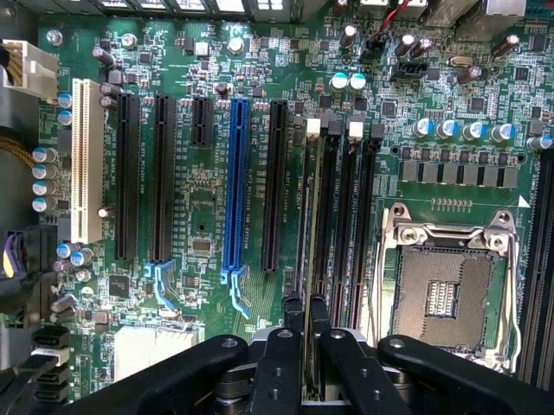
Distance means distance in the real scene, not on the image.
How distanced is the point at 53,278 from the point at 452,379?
203mm

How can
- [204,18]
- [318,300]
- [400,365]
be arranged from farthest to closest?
[204,18], [318,300], [400,365]

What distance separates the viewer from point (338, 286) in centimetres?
18.6

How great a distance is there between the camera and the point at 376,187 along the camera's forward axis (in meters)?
0.18

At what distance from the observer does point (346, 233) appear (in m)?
0.18

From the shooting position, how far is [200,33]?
7.13 inches

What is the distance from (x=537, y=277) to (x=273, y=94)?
172mm

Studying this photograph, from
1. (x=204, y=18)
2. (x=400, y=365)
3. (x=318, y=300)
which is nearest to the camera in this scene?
(x=400, y=365)

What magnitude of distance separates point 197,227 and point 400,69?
13.4cm

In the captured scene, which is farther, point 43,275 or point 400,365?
point 43,275

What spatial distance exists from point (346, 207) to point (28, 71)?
0.568ft

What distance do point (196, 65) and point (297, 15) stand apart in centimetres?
5.9

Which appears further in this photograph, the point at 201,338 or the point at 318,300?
the point at 201,338

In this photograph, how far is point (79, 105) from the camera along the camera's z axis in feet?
0.56

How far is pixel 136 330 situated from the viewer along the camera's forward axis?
19.2 centimetres

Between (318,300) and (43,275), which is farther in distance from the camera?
(43,275)

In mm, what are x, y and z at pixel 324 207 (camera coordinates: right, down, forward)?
(26, -2, 183)

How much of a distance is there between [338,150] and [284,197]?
38 millimetres

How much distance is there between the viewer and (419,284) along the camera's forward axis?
18.5 cm

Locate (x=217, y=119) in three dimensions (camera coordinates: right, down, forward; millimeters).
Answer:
(-32, -50, 185)

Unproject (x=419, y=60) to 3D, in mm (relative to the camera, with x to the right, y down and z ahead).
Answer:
(74, -79, 176)

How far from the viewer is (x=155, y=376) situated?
0.273 ft

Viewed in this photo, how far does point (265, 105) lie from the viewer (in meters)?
0.18
